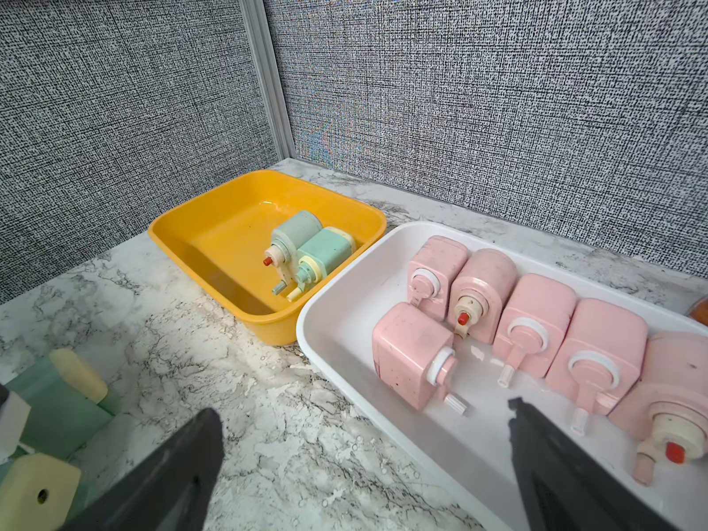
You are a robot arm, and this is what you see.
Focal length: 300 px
the point at column 155, row 313 z distance from camera: 19 inches
the point at column 407, row 59 observed depth: 22 inches
depth of the point at column 592, row 90: 16 inches
the point at column 592, row 90 distance from the point at column 364, row 99: 17 inches
the point at column 581, row 69 camera distance: 16 inches
the point at column 364, row 99 depth (from camera): 26 inches
